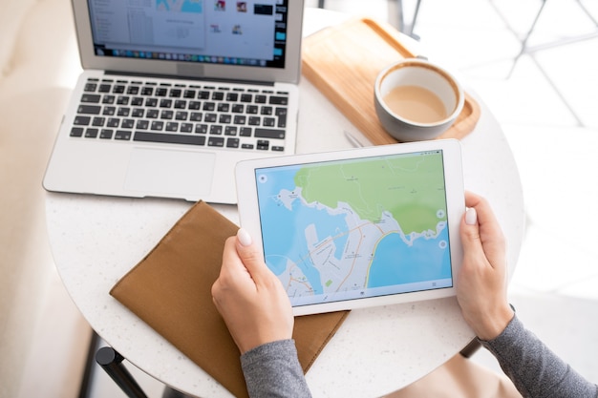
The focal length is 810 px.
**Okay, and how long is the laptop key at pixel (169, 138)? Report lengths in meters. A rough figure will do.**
0.09 m

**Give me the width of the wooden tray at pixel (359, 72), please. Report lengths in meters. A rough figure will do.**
0.13 m

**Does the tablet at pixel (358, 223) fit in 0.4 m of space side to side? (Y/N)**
Y

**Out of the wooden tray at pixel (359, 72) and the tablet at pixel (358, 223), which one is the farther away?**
the wooden tray

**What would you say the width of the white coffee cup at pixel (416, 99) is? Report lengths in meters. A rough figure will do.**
0.10 m

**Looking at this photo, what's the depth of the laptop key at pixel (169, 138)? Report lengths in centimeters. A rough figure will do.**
99 cm

